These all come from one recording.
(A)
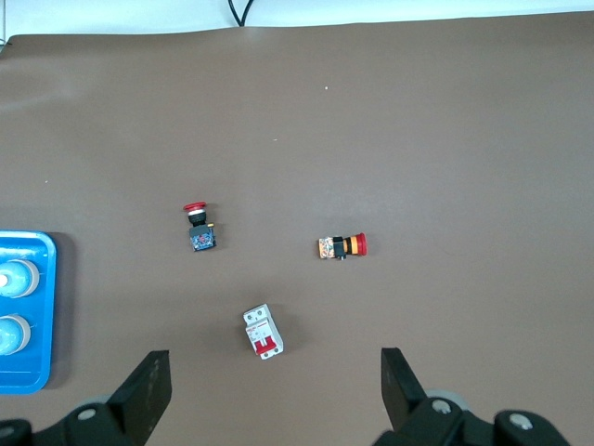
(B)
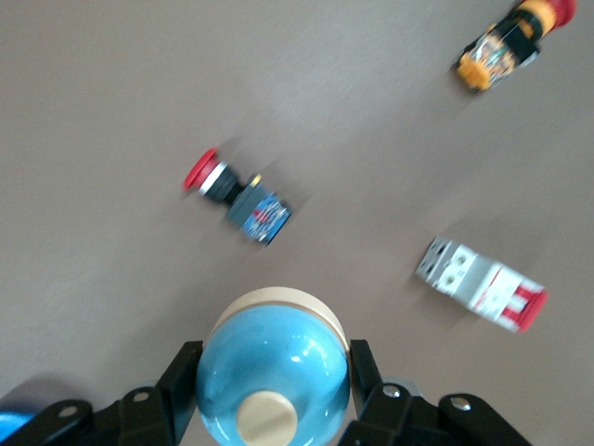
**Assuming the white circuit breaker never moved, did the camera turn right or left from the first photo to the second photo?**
left

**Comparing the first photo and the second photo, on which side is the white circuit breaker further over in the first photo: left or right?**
left

